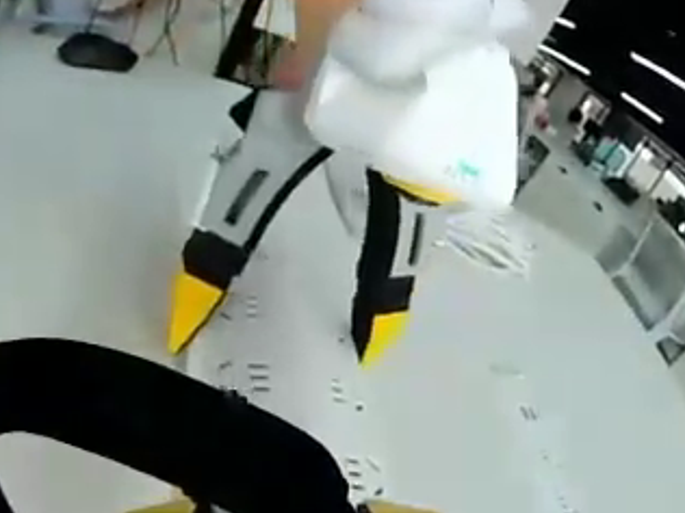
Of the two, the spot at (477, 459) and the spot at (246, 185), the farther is the spot at (477, 459).
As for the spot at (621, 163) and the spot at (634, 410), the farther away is the spot at (621, 163).
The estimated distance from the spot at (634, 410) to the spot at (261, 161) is 540 millimeters.
